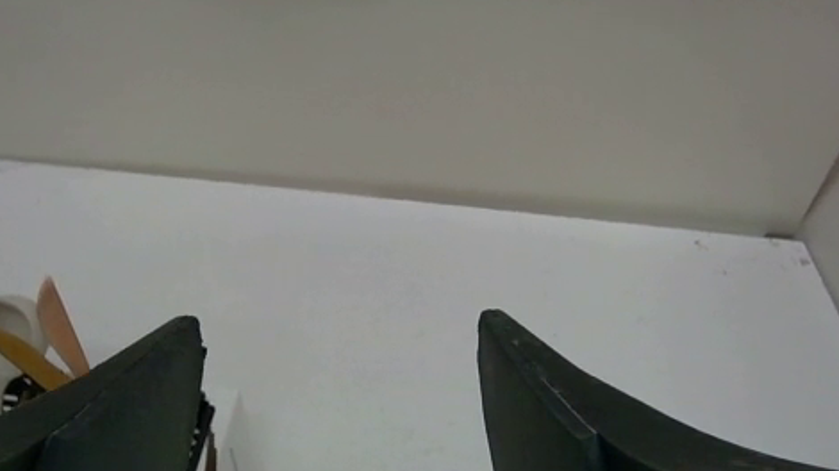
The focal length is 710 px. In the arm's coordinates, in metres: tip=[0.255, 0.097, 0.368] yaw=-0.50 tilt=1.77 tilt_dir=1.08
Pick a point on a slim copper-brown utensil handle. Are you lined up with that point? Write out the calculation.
Slim copper-brown utensil handle: at (58, 323)
Where the gripper would land if lowered straight down: below the picture
Gap right in the picture ≈ -0.168 m
Gap up in the picture ≈ 0.176 m
Picture right, in the arm's axes = (cos(yaw), sin(yaw)) = (cos(-0.50), sin(-0.50)) = (0.878, -0.479)
Picture up, in the arm's axes = (-sin(yaw), cos(yaw)) = (0.479, 0.878)
Move = gap right · picture right + gap up · picture up = -0.168 · (0.878, -0.479) + 0.176 · (0.479, 0.878) = (-0.063, 0.235) m
Target = tip + move = (0.255, 0.097) + (-0.063, 0.235) = (0.192, 0.332) m
Length of the move = √((-0.063)² + 0.235²) = 0.243 m
Lined up (within 0.02 m)? 0.243 ≥ 0.02, so no
